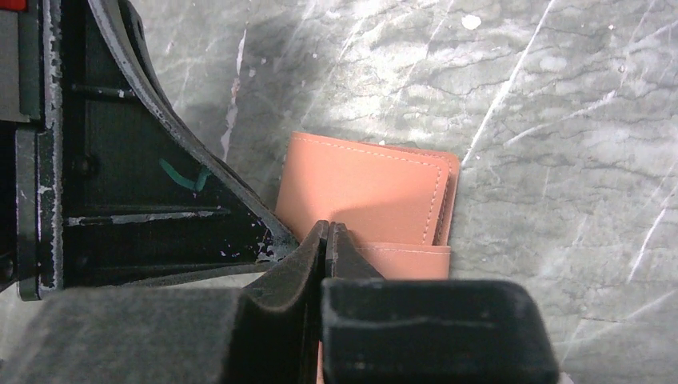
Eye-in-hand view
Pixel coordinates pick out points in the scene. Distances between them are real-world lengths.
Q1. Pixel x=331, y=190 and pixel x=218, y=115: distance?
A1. approx. 3.3in

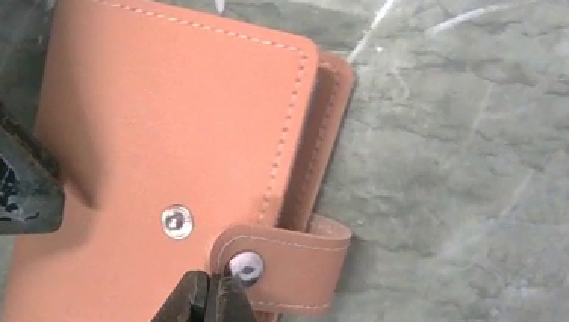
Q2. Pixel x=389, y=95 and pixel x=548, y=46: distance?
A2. approx. 1.5in

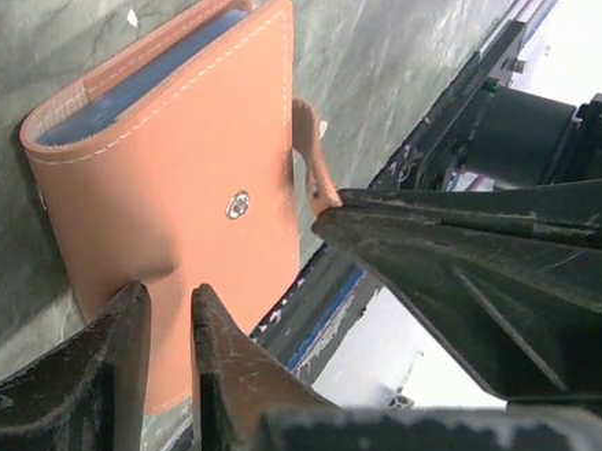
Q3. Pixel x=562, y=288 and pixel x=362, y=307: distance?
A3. approx. 10.4in

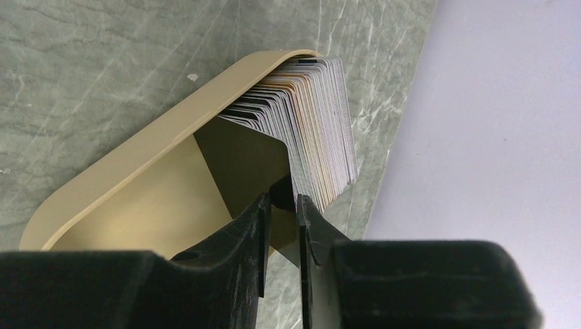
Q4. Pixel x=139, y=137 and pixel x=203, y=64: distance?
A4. approx. 2.2in

